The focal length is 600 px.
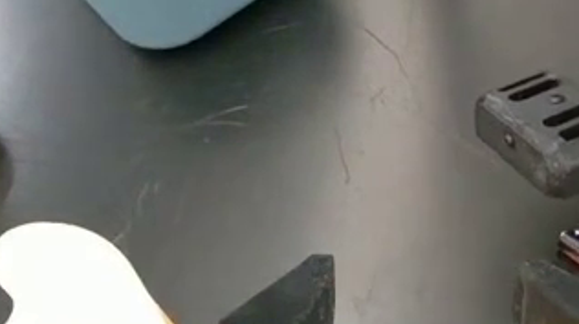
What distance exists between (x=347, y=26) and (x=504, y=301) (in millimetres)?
228

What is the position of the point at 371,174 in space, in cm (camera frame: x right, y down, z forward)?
(4.9, 0.8, 35.2)

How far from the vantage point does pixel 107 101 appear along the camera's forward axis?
0.442m

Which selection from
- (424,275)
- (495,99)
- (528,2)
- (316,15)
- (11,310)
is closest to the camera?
(495,99)

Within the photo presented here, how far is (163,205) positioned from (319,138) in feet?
0.342

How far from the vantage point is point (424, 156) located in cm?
35.0

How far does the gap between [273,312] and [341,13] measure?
38.1 cm

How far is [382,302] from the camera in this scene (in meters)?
0.306

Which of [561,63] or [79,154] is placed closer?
[561,63]

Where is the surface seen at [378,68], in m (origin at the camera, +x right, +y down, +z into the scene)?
(0.061, -0.063, 0.398)

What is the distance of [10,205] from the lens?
40.7cm

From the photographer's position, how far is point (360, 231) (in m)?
0.332

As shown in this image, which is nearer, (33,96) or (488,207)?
(488,207)

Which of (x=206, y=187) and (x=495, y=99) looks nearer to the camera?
(x=495, y=99)

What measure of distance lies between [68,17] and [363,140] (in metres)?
0.282

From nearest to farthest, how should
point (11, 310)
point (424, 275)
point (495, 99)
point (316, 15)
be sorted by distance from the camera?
point (495, 99) < point (424, 275) < point (11, 310) < point (316, 15)

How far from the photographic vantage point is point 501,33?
389 millimetres

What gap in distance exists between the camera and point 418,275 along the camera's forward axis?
309 mm

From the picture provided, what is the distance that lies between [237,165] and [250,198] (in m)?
0.027

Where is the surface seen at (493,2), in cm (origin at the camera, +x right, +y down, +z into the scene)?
(14.4, -11.3, 40.7)

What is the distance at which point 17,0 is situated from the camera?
0.537 meters

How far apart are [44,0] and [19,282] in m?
0.364

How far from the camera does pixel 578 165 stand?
190mm
